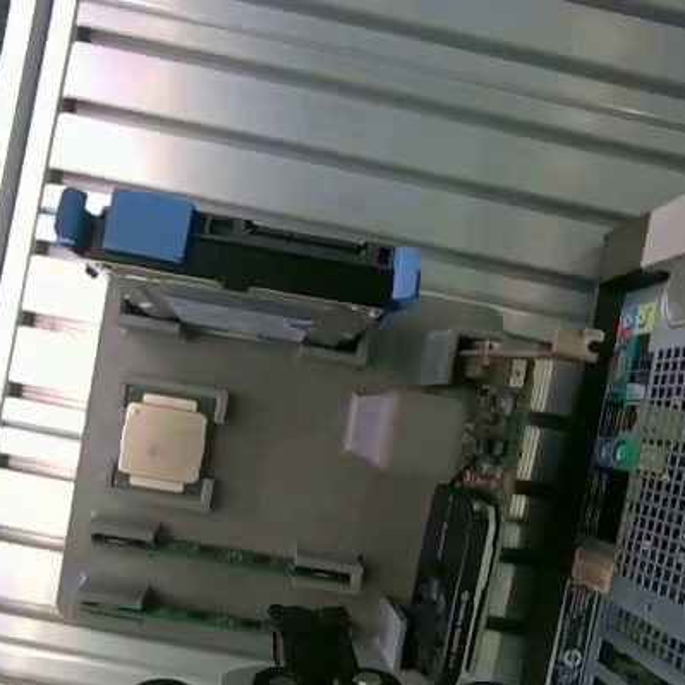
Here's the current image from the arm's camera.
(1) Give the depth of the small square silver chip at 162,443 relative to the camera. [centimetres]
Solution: 35.4 cm.
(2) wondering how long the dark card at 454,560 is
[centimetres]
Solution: 9.0 cm.
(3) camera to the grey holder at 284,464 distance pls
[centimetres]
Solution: 37.0 cm.
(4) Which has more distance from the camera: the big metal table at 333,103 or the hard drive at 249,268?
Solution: The big metal table.
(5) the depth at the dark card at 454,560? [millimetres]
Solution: 311 mm.
